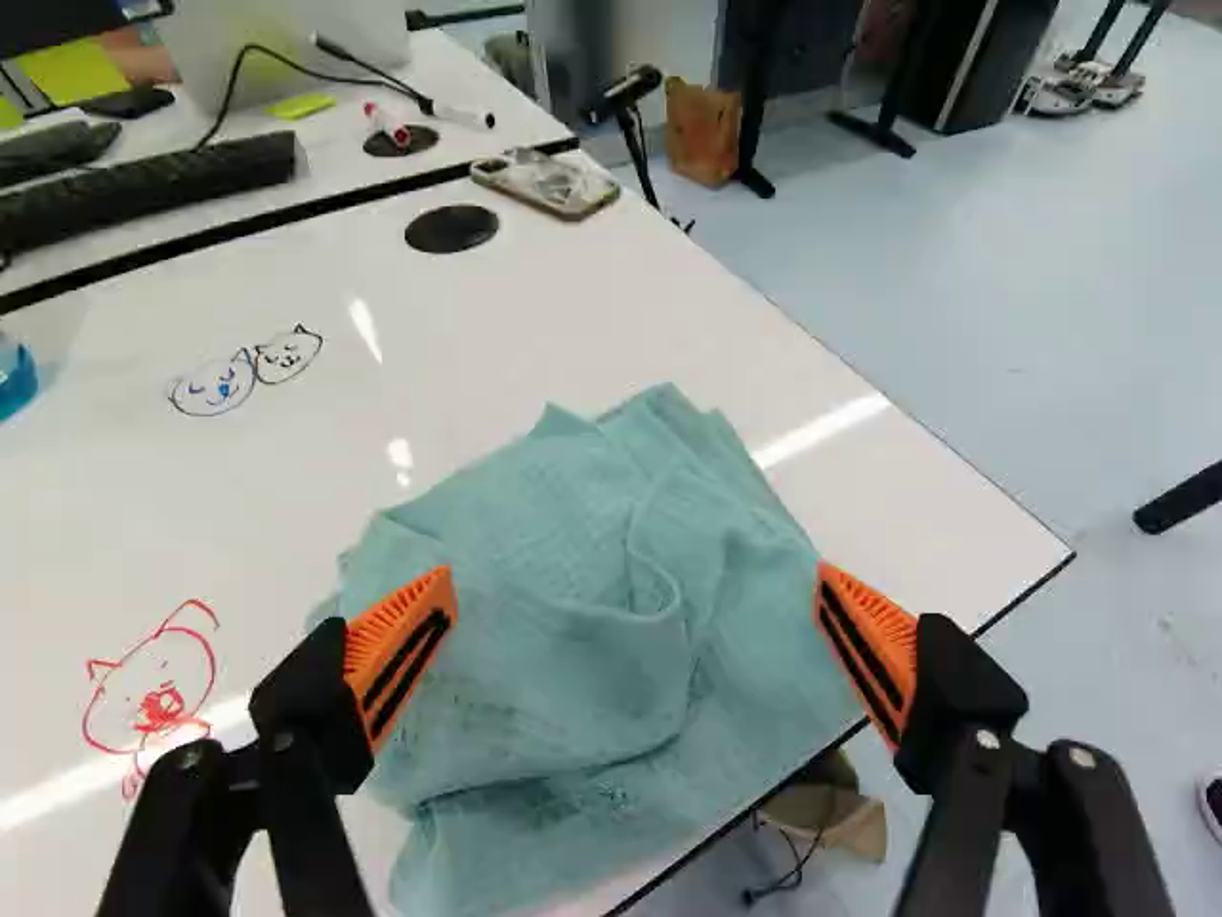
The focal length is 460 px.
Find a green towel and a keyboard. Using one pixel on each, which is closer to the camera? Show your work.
Green towel: at (634, 677), depth ≈ 18.5 cm
Keyboard: at (218, 167), depth ≈ 45.8 cm
Comparison: 18.5 < 45.8
Answer: green towel
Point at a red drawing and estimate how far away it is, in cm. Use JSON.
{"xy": [146, 702], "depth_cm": 20.5}
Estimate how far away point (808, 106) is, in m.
2.442
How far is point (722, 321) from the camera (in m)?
0.356
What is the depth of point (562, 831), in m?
0.164
